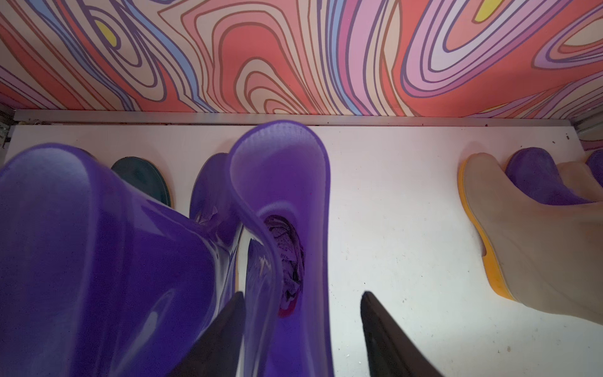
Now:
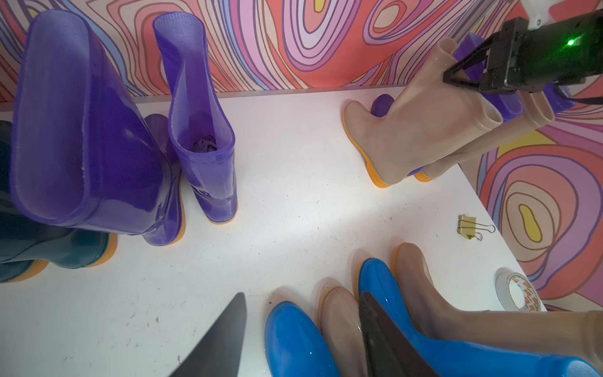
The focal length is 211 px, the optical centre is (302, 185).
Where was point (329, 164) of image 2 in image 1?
[429, 244]
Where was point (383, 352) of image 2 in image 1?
on the gripper
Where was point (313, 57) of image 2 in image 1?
[438, 82]
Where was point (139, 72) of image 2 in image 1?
[211, 90]
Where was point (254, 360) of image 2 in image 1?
out of view
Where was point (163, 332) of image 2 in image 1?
out of view
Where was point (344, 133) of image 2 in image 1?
[457, 196]
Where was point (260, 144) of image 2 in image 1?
[340, 200]
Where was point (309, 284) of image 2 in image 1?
out of view
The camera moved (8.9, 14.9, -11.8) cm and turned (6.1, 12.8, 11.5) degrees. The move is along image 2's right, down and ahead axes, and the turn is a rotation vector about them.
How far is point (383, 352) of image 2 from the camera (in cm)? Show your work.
Match in image 1: it moves with the camera, so can't triangulate
Depth: about 7.0 cm
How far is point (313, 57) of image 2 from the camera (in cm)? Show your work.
Match in image 1: (438, 82)
Lens distortion: small, but non-square pixels can throw off triangulation
Depth: about 55.6 cm
